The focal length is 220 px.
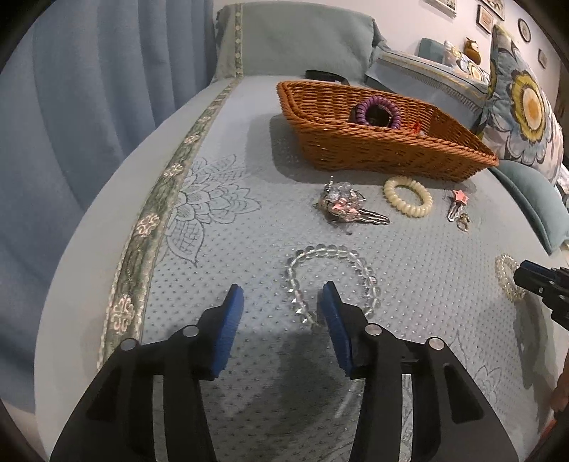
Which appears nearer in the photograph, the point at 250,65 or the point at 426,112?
the point at 426,112

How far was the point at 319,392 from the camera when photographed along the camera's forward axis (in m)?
0.092

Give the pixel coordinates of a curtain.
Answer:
(89, 107)

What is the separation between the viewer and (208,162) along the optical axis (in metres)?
0.232

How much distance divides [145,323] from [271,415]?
3.74 inches

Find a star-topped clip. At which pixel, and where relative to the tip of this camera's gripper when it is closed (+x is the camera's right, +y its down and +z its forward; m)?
(459, 199), offset (0.197, -0.075, 0.055)

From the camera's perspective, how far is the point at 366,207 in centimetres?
18.3

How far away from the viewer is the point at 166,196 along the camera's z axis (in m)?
0.194

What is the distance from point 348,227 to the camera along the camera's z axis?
0.167 metres

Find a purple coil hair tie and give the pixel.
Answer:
(377, 107)

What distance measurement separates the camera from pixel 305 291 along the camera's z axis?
0.132m

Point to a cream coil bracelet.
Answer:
(407,201)

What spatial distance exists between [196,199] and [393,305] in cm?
18.3

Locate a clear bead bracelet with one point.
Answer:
(331, 249)

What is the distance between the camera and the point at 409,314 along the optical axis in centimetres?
11.9

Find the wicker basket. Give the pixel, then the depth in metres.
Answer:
[356,149], 0.182 metres

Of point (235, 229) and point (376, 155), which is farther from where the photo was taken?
point (376, 155)

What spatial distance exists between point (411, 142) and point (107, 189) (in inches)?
14.48

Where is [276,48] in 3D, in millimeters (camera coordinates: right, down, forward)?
(-35, -891, 759)

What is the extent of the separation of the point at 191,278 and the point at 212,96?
0.592 meters

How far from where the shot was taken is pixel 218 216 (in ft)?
0.570

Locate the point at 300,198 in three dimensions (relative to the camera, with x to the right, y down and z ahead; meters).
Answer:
(0.014, -0.032, 0.189)

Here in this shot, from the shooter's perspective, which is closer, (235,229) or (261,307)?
(261,307)
